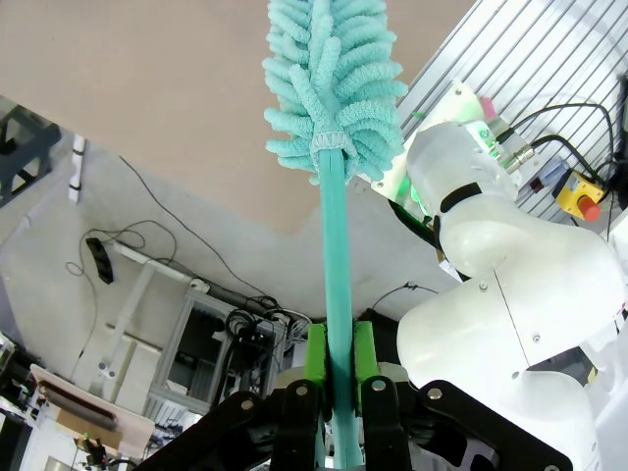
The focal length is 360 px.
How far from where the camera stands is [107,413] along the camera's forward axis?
4.276 feet

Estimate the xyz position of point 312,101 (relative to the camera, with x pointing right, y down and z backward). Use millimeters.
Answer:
(-2, -55, -131)

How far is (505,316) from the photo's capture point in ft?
0.89

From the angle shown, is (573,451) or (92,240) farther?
(92,240)

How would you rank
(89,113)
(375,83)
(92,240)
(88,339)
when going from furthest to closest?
(88,339) > (92,240) > (89,113) > (375,83)

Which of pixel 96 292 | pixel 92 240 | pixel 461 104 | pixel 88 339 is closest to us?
pixel 461 104

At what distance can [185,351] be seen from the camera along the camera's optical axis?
1.75 meters

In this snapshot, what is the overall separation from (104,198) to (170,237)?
411 mm

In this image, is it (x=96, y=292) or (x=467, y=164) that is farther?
(x=96, y=292)

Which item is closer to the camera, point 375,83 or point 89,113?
point 375,83

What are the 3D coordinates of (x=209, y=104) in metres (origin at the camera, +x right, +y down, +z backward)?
(-0.135, -0.171, -0.409)

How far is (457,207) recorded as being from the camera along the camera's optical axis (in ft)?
1.30

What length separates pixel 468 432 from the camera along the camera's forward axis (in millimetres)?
82

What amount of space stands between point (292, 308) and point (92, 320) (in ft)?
5.67

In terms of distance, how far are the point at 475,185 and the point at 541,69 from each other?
0.28m

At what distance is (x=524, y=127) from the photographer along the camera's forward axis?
1.688 feet

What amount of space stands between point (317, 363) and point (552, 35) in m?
0.60

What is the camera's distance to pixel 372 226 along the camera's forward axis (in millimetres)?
1514

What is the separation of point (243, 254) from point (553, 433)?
1622mm

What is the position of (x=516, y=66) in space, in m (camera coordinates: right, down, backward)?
(0.315, -0.279, -0.456)

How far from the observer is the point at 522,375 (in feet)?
0.93

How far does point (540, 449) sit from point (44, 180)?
84.93 inches

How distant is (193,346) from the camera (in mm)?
1771
